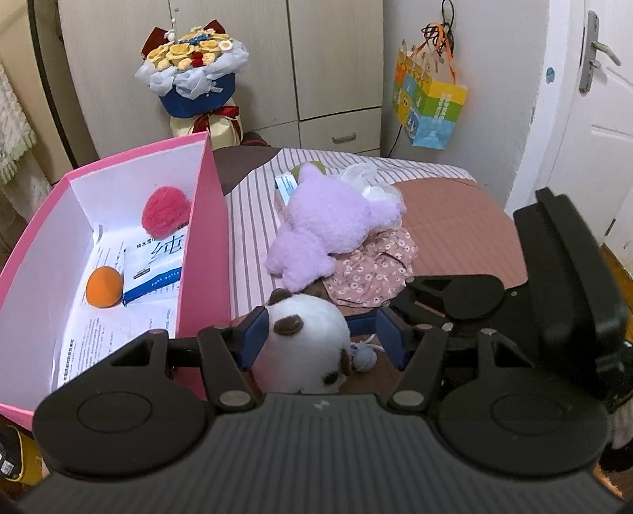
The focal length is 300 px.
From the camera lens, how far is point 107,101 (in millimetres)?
653

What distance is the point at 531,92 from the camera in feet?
1.426

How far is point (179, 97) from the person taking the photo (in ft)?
1.809

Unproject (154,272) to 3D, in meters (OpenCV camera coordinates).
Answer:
(-0.166, 0.028, 0.262)

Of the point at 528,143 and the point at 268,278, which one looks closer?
the point at 268,278

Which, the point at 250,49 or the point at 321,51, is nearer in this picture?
the point at 250,49

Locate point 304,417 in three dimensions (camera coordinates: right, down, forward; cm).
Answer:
(-0.3, 3.6, 5.4)

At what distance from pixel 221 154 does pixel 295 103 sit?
0.530m

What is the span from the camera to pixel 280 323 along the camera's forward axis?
0.534ft

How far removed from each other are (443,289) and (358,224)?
0.279ft

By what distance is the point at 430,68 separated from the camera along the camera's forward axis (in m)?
0.626

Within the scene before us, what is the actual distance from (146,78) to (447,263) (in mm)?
680

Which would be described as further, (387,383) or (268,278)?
(268,278)

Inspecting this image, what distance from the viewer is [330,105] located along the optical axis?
0.983m

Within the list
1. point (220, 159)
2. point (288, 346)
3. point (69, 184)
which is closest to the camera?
point (288, 346)

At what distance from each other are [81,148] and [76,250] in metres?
0.888

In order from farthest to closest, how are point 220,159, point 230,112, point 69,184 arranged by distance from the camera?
point 230,112 > point 220,159 > point 69,184

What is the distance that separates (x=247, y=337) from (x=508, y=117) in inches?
27.41

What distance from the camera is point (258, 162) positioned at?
466mm

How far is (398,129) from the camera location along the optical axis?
1.062 metres

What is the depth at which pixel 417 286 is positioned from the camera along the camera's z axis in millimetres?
202

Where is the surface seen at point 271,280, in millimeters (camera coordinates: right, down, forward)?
(-47, 35, 281)

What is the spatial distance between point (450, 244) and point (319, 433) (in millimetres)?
299
